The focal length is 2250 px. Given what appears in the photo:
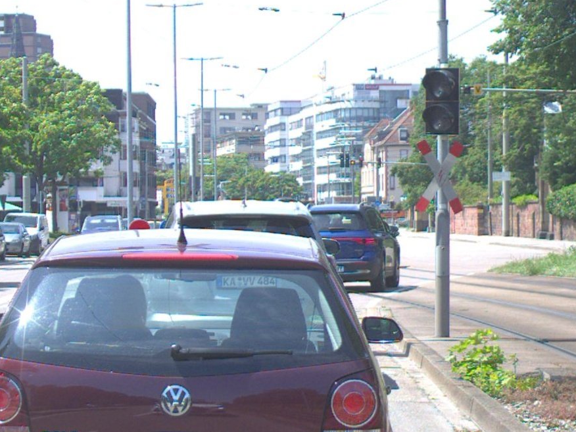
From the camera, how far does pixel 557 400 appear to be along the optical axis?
1853 cm

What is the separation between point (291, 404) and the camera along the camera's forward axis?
7623 mm

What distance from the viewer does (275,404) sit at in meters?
7.61

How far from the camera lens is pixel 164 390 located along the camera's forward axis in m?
7.52

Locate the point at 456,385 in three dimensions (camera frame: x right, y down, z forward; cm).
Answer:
(151, 151, 2018)

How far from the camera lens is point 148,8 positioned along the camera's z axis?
198ft

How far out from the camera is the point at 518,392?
1823 centimetres

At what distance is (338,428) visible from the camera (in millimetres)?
7660

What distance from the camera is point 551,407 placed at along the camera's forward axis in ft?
58.2

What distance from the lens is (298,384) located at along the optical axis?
25.1ft

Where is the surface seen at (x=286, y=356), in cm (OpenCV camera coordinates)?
(-1, 50, 813)

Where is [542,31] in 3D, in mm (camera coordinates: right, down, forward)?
(8118, -5845, 71870)
